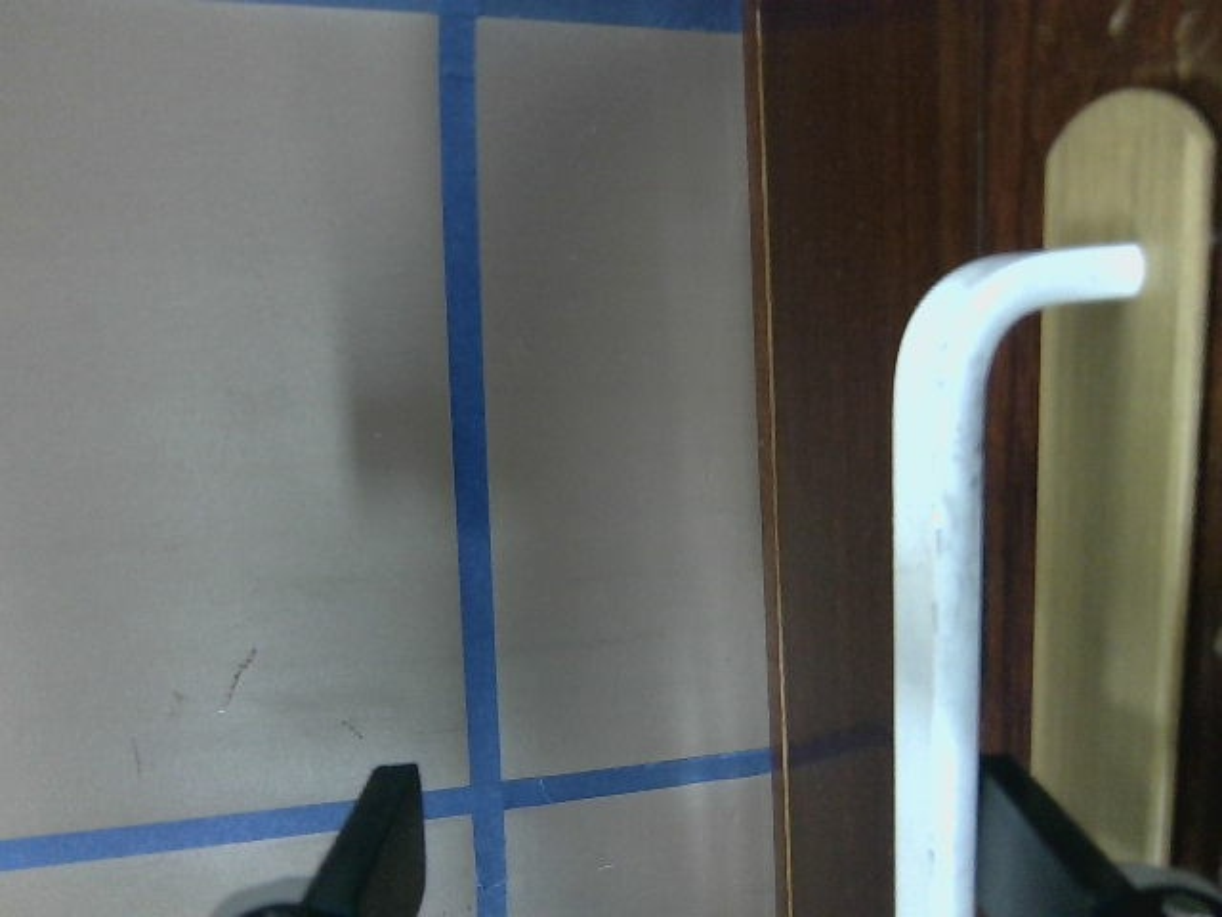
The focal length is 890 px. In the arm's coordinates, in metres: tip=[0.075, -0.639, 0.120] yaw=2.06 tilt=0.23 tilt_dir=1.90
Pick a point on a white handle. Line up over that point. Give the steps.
White handle: at (940, 575)
Going straight down, the gripper lands at: (567, 587)
Gap right in the image ≈ 0.028 m
Gap up in the image ≈ 0.045 m
Image right, in the arm's axes = (cos(yaw), sin(yaw)) = (cos(2.06), sin(2.06)) = (-0.470, 0.883)
Image up, in the arm's axes = (-sin(yaw), cos(yaw)) = (-0.883, -0.470)
Move = gap right × image right + gap up × image up = 0.028 × (-0.470, 0.883) + 0.045 × (-0.883, -0.470) = (-0.053, 0.004) m
Target = tip + move = (0.075, -0.639) + (-0.053, 0.004) = (0.022, -0.635) m
Length of the move = √((-0.053)² + 0.004²) = 0.053 m
Lined up before moving (within 0.02 m)? 0.053 ≥ 0.02, so no
